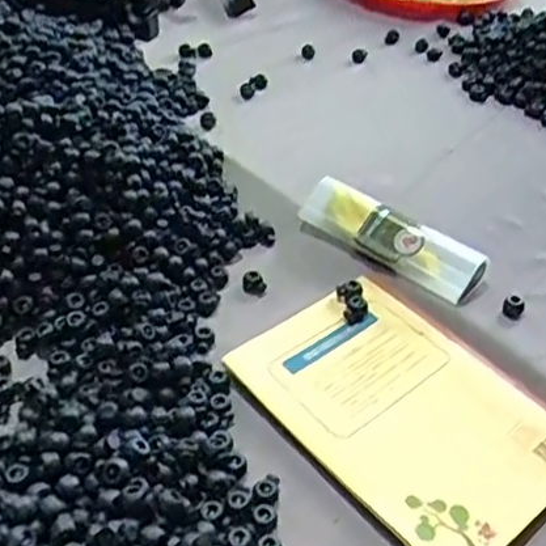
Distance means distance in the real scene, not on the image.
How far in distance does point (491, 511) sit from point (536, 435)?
0.218 ft

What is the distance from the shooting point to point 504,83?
84.0 centimetres

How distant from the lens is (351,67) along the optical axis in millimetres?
879

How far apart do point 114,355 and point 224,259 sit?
134mm

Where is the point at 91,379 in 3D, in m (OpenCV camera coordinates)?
(-0.118, 0.069, 0.506)

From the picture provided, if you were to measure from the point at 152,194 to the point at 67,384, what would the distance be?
0.176 m

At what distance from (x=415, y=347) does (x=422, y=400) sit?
44 millimetres

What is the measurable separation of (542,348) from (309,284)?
0.588 ft

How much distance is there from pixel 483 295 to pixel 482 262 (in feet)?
0.104

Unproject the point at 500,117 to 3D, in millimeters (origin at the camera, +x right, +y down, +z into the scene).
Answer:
(241, -164, 792)

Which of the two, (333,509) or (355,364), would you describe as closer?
(333,509)

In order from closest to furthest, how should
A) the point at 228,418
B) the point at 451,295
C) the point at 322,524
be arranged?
the point at 322,524, the point at 228,418, the point at 451,295

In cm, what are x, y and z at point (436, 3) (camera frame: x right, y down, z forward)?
(21.8, -36.0, 99.7)

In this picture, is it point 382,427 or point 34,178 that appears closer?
point 382,427

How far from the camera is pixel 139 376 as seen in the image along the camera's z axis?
50.1cm

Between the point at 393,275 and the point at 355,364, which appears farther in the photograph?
the point at 393,275

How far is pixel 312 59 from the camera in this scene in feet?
2.899

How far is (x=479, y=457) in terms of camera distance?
47.1 centimetres

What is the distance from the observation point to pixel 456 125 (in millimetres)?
776

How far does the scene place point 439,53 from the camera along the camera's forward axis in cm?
90.1

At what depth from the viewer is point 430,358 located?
20.61 inches

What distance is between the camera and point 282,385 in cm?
50.7

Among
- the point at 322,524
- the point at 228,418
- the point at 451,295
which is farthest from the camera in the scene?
the point at 451,295
